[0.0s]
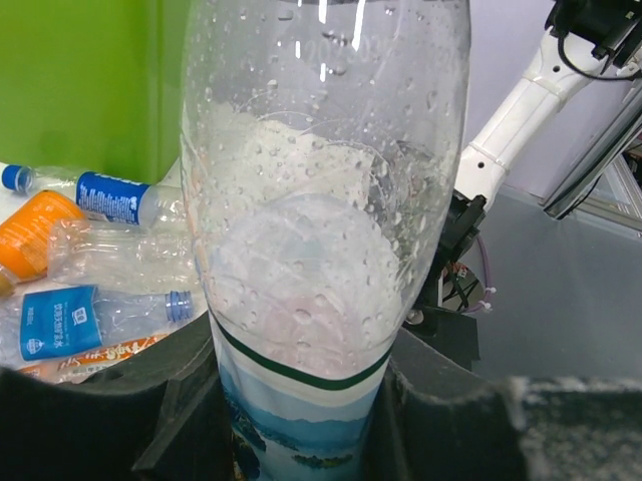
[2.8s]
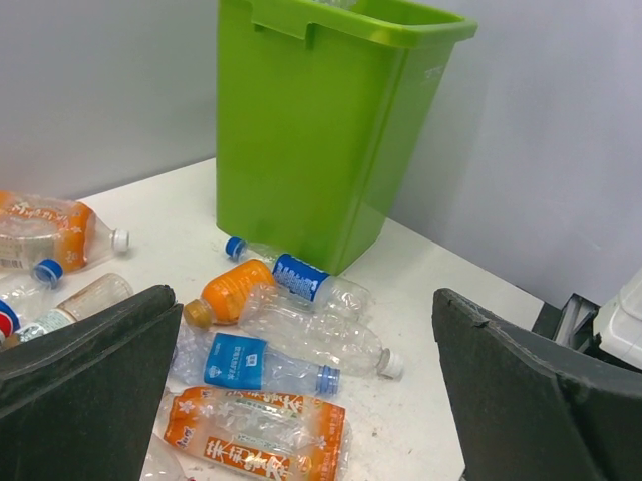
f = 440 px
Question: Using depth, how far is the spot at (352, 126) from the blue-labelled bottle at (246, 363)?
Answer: approx. 11.7 inches

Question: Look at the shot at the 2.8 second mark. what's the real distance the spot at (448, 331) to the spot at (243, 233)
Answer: approx. 23.6 inches

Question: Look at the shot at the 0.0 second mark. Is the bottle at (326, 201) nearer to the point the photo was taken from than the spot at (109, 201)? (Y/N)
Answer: Y

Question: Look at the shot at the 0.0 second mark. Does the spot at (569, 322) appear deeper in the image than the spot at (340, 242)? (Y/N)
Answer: Y

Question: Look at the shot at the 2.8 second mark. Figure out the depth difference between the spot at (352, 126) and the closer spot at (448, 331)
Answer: approx. 15.0 inches

